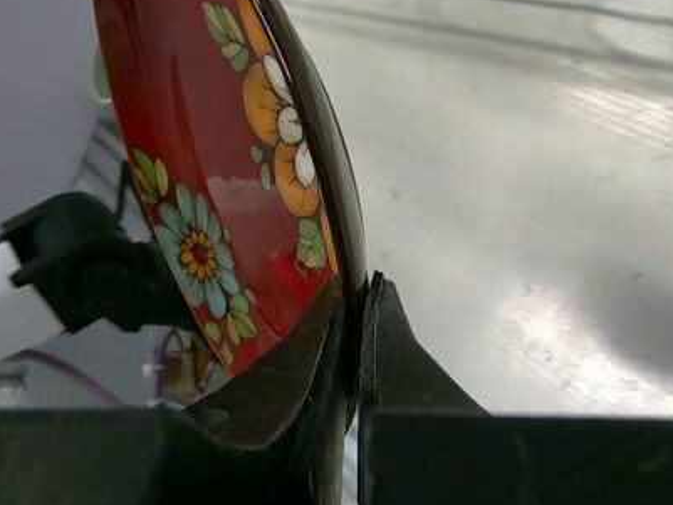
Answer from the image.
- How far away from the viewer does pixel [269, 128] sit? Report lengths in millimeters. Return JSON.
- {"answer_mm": 163}
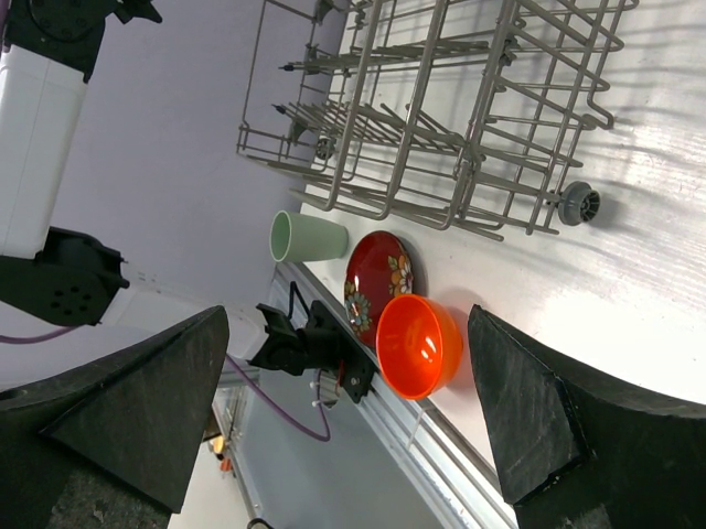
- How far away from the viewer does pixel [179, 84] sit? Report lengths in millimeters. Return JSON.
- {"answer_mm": 692}
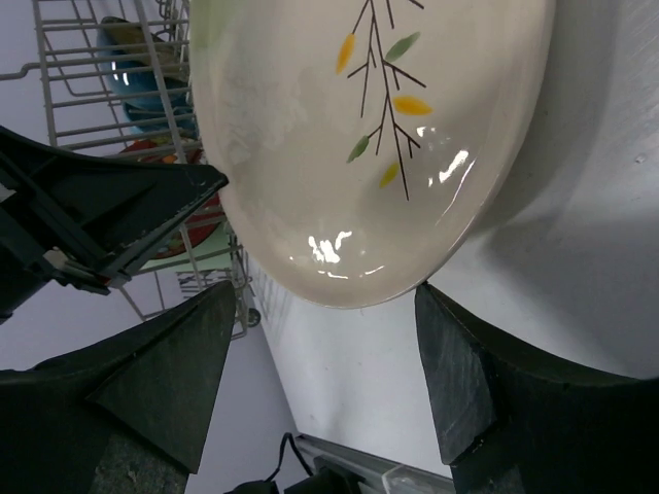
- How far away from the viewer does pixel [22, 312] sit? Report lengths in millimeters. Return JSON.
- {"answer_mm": 753}
